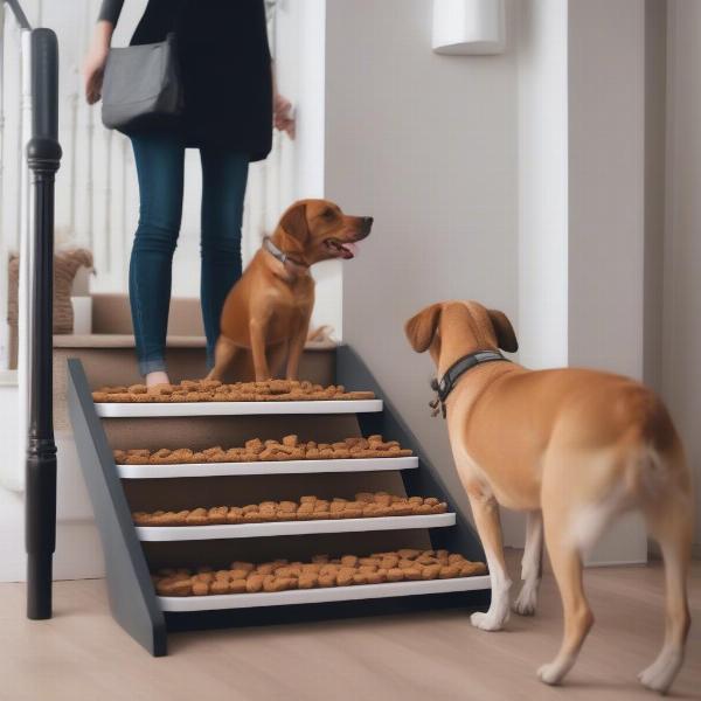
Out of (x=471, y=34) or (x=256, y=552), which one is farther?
(x=471, y=34)

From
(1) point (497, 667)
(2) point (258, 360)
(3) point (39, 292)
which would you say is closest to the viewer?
(1) point (497, 667)

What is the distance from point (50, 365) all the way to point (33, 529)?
374 millimetres

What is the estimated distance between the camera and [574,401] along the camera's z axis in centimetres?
174

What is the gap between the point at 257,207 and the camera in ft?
16.6

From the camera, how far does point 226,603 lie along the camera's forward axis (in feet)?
6.88

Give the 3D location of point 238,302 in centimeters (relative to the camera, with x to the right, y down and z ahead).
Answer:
(-32, -14, 286)

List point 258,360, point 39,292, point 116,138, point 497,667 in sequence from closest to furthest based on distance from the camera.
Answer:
point 497,667 < point 39,292 < point 258,360 < point 116,138

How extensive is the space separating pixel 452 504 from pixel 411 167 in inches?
48.2

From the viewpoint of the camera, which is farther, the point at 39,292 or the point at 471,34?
the point at 471,34

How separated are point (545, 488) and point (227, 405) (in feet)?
3.34

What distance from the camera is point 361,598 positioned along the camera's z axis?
2.19 metres

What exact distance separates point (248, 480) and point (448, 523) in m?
0.53

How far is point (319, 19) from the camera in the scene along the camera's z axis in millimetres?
3199

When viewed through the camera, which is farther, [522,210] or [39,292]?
[522,210]

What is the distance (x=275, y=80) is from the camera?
3.32m

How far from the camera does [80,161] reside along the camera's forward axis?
5062 millimetres

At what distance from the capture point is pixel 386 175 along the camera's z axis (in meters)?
3.18

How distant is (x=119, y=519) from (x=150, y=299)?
848 millimetres

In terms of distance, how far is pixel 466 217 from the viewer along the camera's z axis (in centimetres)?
325

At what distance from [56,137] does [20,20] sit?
442 mm

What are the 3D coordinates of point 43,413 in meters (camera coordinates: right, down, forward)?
(-0.70, 0.14, 2.27)

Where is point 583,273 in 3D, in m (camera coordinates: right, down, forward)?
(0.69, -0.23, 2.96)
